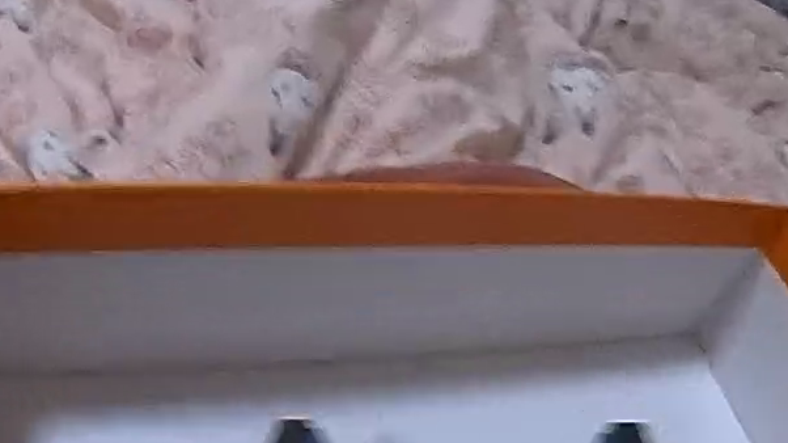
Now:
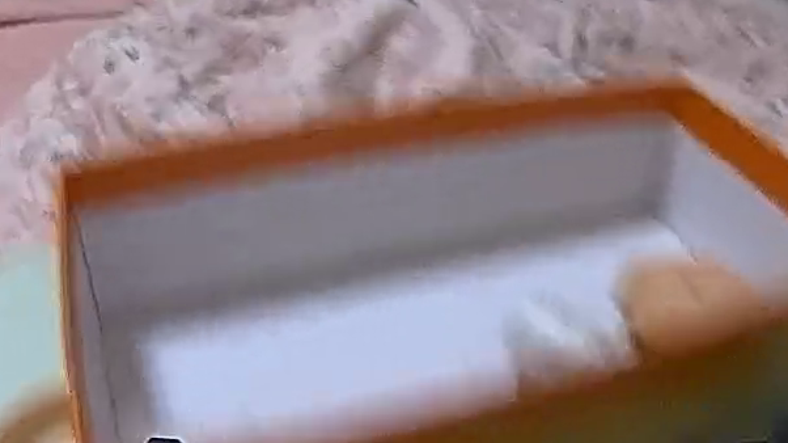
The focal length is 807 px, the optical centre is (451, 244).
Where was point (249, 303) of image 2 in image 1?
[182, 383]
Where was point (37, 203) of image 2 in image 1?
out of view
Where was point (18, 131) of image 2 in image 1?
out of view
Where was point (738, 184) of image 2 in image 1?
out of view
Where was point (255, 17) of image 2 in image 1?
out of view
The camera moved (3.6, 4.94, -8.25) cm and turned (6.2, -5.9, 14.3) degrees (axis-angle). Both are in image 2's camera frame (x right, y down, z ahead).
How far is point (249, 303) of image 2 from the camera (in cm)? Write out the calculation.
Same point in image 1: (182, 383)
Lens distortion: too large to triangulate
Depth: about 27.9 cm
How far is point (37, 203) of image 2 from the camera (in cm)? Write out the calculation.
Same point in image 1: out of view, so can't triangulate
Depth: about 69.0 cm
